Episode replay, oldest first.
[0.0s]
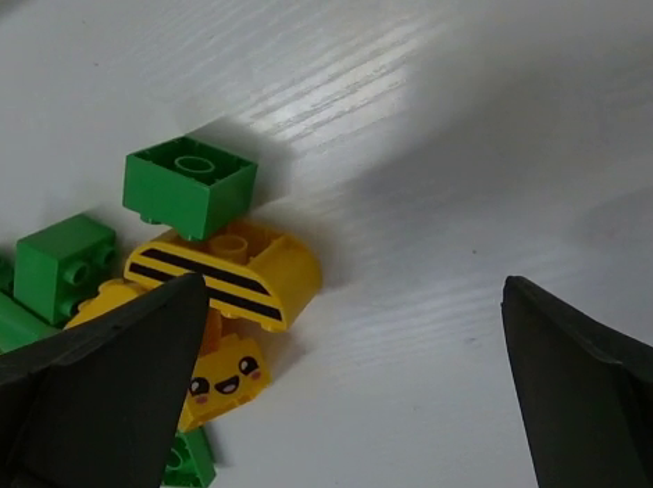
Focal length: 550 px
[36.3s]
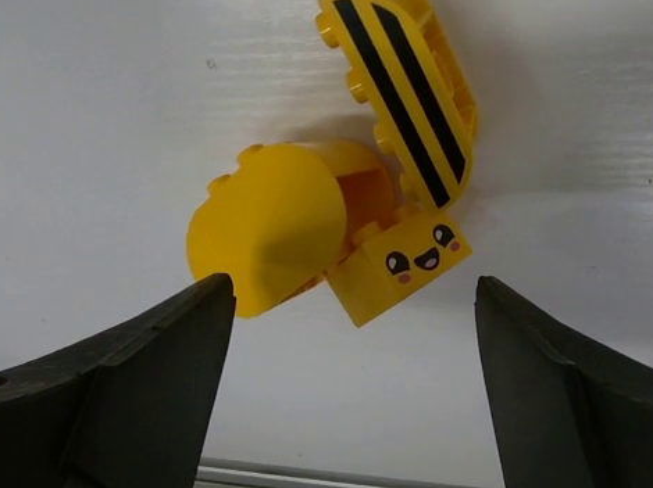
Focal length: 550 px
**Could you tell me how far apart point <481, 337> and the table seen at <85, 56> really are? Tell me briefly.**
Close to 6.2 inches.

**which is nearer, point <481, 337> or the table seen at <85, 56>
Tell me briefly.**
Point <481, 337> is nearer the lens.

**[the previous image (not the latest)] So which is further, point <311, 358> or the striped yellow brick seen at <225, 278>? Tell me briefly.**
Point <311, 358> is farther.

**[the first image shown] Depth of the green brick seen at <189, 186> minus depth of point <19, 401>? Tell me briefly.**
The green brick seen at <189, 186> sits 3.8 inches further back.

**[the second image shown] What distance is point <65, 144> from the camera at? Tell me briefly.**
I'd say 8.2 inches.

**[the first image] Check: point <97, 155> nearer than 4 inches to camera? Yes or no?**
no

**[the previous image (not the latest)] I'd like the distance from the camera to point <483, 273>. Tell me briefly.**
The depth is 7.2 inches.

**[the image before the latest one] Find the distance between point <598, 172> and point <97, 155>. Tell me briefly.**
7.3 inches or so.

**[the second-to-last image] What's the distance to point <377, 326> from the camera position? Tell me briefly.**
The camera is 8.1 inches from point <377, 326>.

